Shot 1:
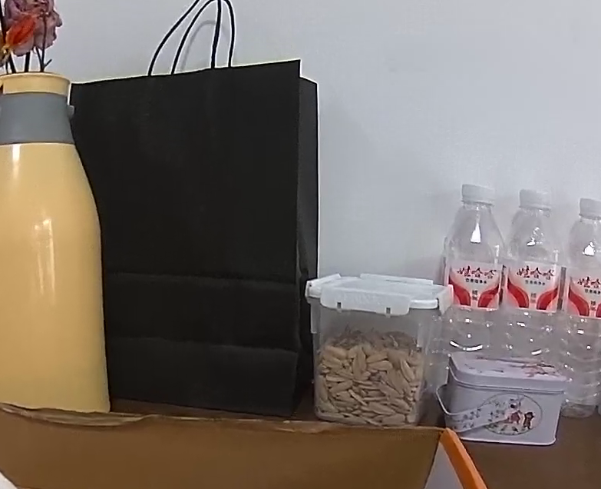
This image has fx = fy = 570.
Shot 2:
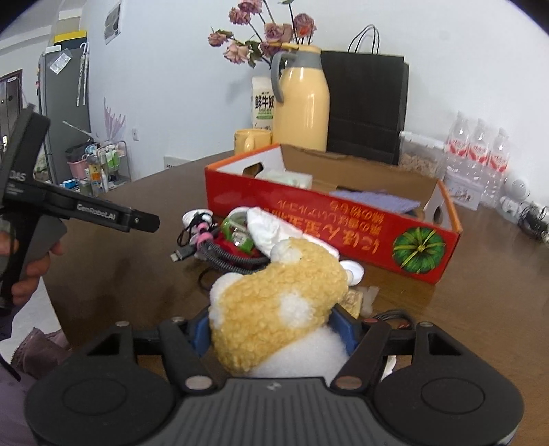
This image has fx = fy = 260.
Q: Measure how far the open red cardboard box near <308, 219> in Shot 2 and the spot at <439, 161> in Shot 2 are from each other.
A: 0.443 m
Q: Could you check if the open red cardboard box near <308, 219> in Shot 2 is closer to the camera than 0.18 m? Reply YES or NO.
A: NO
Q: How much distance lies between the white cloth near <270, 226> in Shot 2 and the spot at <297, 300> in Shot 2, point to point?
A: 0.153 m
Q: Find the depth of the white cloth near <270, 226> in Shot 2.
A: 0.255 m
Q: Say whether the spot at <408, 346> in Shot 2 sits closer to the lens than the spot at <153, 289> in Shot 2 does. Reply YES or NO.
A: YES
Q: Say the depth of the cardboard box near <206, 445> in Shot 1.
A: 0.319 m
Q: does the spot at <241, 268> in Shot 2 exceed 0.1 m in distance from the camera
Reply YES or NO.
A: YES
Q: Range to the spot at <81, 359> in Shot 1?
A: 0.451 m
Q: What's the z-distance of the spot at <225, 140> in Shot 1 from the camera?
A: 0.520 m
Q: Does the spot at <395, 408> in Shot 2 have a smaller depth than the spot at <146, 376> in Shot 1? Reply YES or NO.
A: YES
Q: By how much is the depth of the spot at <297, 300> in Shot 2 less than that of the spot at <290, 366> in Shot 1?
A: 0.403 m
